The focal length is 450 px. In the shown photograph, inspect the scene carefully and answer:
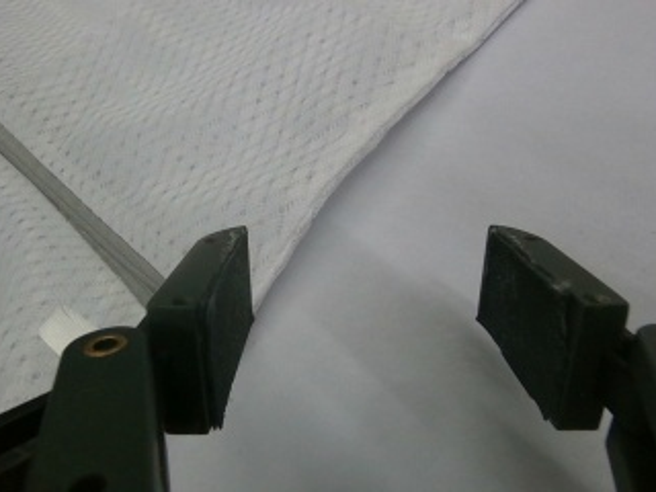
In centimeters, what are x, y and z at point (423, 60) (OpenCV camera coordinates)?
(3.7, -7.1, 16.9)

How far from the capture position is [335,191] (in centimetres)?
15.2

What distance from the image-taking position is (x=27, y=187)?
0.190m

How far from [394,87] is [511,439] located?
123 mm

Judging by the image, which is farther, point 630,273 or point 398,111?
point 398,111

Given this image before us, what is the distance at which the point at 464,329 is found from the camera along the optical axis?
0.395ft

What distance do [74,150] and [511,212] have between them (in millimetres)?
177

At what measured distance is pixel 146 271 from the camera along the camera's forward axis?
153 mm

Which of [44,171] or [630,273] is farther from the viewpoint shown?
[44,171]

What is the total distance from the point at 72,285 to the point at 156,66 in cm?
11.1

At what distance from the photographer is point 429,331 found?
0.123m

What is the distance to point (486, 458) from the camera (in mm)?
103

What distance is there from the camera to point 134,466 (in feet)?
0.156

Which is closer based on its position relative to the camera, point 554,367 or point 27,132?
point 554,367

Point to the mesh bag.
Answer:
(165,124)

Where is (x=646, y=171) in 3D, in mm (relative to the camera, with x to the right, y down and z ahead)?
(95, -22, 128)

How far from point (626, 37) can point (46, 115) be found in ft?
0.795

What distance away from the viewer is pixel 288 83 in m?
0.181
